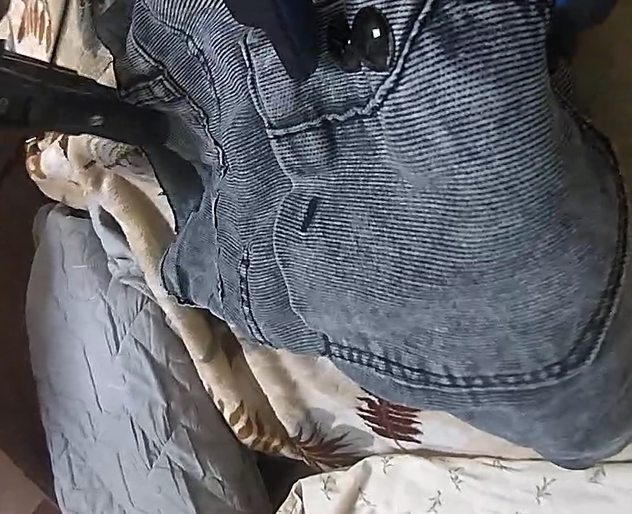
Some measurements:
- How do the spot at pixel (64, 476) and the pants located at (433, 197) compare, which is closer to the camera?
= pants located at (433, 197)
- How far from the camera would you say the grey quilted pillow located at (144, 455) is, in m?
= 0.485
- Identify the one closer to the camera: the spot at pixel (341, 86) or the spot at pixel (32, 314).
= spot at pixel (341, 86)
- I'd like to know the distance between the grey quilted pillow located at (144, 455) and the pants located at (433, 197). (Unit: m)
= 0.500
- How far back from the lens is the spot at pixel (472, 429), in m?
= 0.298
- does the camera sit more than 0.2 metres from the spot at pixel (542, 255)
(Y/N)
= N
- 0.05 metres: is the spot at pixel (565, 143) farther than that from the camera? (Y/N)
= Y
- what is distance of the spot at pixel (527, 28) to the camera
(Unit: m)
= 0.081
